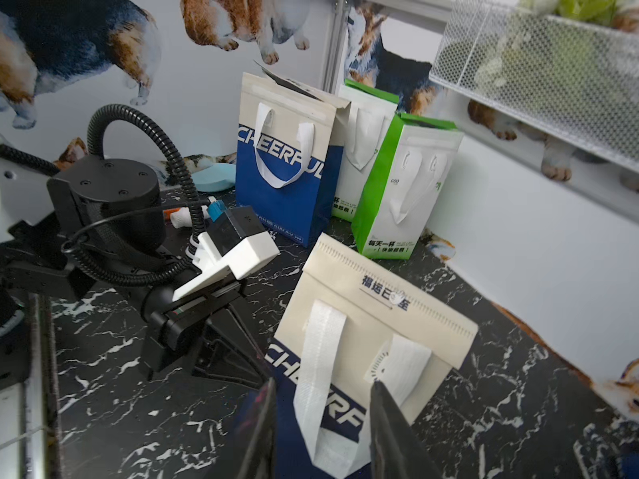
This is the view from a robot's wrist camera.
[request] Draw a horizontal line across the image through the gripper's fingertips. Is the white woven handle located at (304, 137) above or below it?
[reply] In the image, the white woven handle located at (304, 137) is above the gripper's fingertips.
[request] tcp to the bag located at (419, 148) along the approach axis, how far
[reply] 40 centimeters in the pointing direction.
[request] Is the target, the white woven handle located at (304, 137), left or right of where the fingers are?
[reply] Left.
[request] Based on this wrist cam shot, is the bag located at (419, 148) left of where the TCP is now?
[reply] no
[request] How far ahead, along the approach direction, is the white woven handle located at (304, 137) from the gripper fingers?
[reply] Approx. 41 centimeters.
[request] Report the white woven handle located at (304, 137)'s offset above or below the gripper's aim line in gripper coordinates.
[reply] It's 4 centimeters up in the gripper's frame.
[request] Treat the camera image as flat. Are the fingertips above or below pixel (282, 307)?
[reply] In the camera image, the fingertips are below pixel (282, 307).
